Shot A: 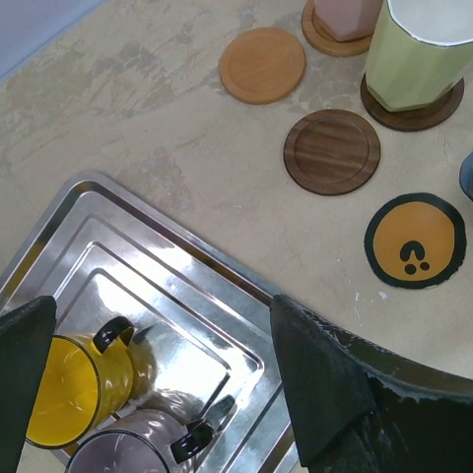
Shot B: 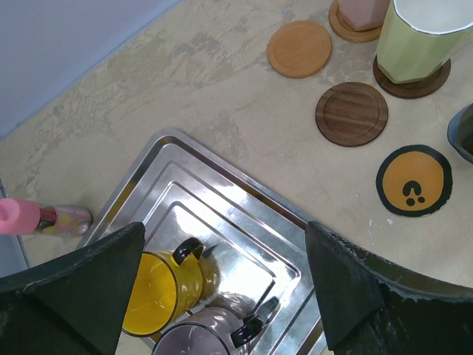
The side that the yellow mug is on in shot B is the left.
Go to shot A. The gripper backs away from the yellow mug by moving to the right.
